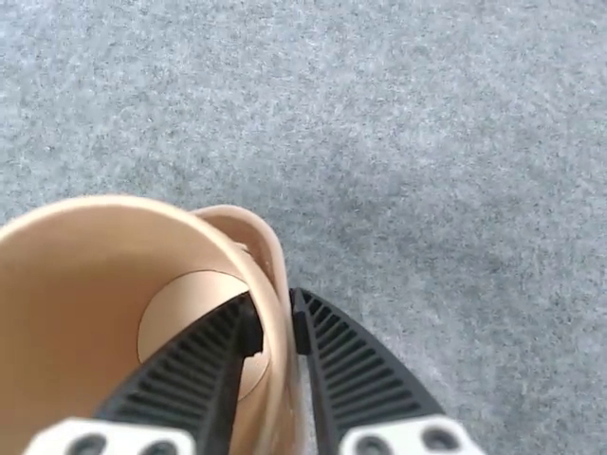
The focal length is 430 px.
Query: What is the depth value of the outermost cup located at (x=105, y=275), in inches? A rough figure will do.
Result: Roughly 6 in from the viewpoint.
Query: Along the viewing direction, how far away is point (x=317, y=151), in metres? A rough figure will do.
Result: Somewhere near 0.27 m.
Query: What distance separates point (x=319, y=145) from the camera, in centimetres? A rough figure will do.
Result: Close to 27 cm.
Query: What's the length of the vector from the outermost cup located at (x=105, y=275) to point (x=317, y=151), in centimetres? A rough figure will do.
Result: It comes to 16 cm.
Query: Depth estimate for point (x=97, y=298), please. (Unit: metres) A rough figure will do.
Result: That's 0.15 m.
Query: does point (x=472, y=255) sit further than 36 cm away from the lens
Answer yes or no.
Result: No.
